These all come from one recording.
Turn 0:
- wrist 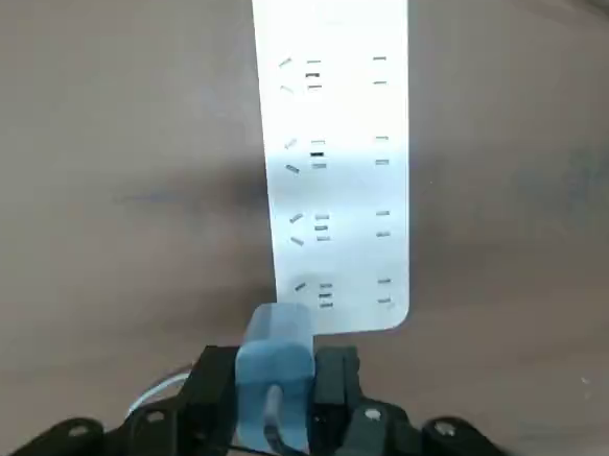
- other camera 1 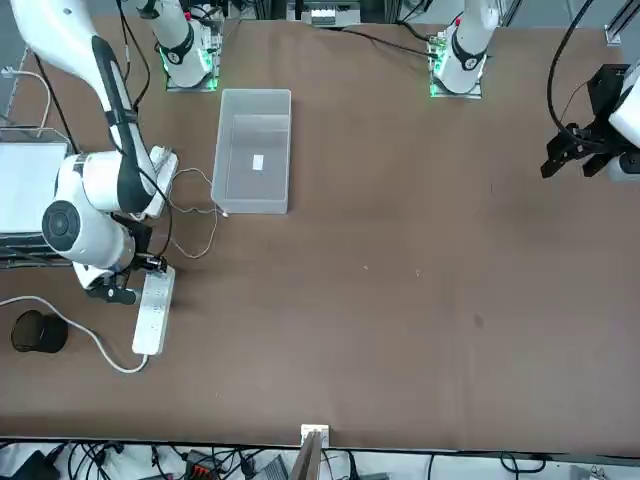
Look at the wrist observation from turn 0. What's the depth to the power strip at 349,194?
9.1 inches
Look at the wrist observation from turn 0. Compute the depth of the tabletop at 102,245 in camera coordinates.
9.7 inches
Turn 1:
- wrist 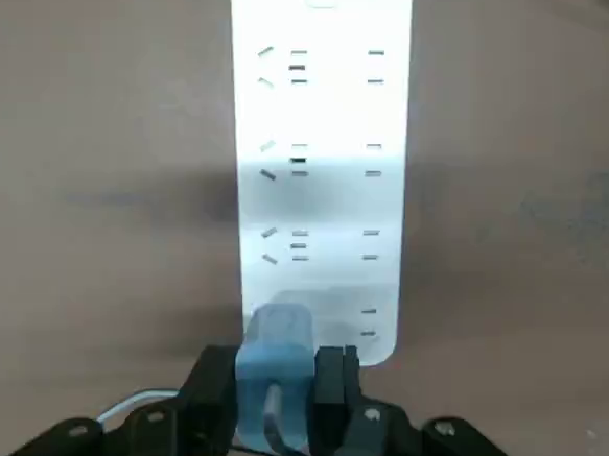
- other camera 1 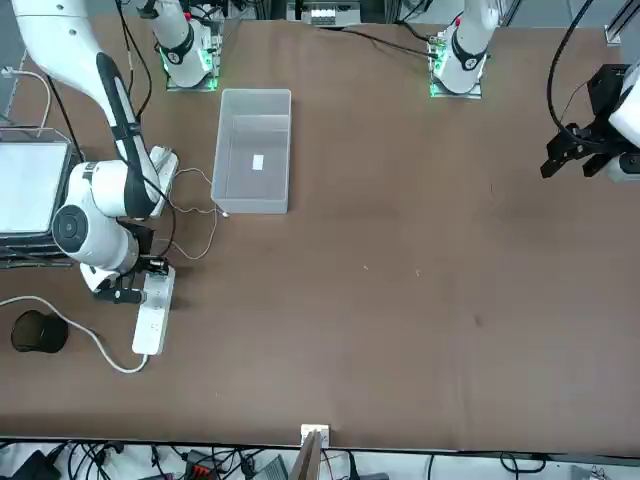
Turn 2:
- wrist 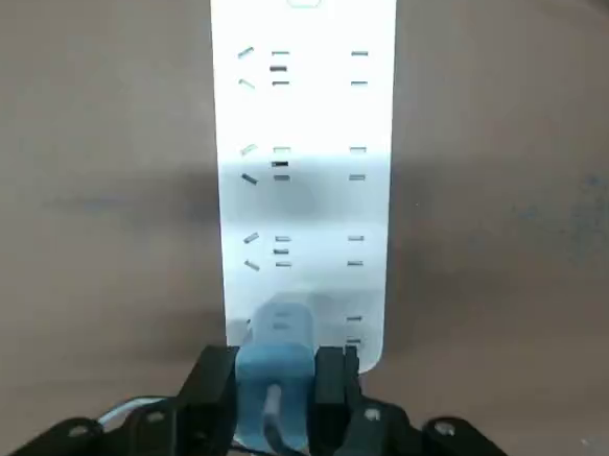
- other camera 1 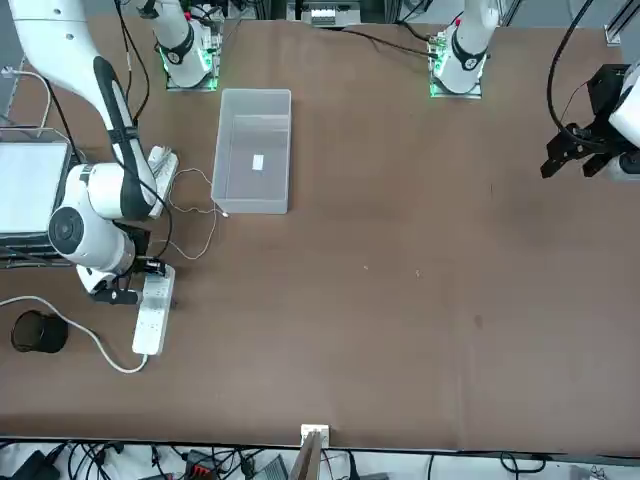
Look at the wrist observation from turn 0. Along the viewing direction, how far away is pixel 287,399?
4.9 inches
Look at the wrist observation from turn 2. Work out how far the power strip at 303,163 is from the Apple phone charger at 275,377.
3.9 inches
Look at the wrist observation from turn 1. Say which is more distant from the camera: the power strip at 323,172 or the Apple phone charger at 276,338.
the power strip
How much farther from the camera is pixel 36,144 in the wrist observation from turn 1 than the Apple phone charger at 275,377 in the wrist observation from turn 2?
3.0 inches
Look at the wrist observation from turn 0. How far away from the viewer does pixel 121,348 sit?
10.3 inches
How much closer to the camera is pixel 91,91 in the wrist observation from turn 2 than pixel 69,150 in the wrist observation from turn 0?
1.6 inches
